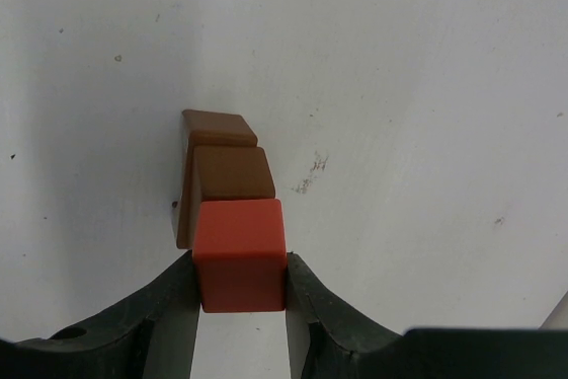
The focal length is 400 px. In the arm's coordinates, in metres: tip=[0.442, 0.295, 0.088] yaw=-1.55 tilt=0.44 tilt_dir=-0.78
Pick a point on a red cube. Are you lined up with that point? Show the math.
Red cube: pixel (239, 247)
Going straight down, the gripper lands at: (242, 259)
Offset right in the image ~ -0.006 m
Offset up in the image ~ 0.019 m
Image right, in the arm's axes = (cos(yaw), sin(yaw)) = (cos(-1.55), sin(-1.55)) = (0.021, -1.000)
Image up, in the arm's axes = (-sin(yaw), cos(yaw)) = (1.000, 0.021)
Move = offset right * image right + offset up * image up = -0.006 * (0.021, -1.000) + 0.019 * (1.000, 0.021) = (0.019, 0.006) m
Target = tip + move = (0.442, 0.295) + (0.019, 0.006) = (0.461, 0.301) m
Length of the move = sqrt(0.019**2 + 0.006**2) = 0.01992 m
Lined up (within 0.02 m)? 0.01992 < 0.02, so yes
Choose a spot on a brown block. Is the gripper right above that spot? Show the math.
Brown block: pixel (205, 128)
Going straight down, the gripper lands at: (242, 259)
Offset right in the image ~ -0.002 m
Offset up in the image ~ 0.035 m
Image right, in the arm's axes = (cos(yaw), sin(yaw)) = (cos(-1.55), sin(-1.55)) = (0.021, -1.000)
Image up, in the arm's axes = (-sin(yaw), cos(yaw)) = (1.000, 0.021)
Move = offset right * image right + offset up * image up = -0.002 * (0.021, -1.000) + 0.035 * (1.000, 0.021) = (0.035, 0.003) m
Target = tip + move = (0.442, 0.295) + (0.035, 0.003) = (0.477, 0.298) m
Length of the move = sqrt(0.035**2 + 0.003**2) = 0.035 m
Lined up (within 0.02 m)? 0.035 >= 0.02, so no
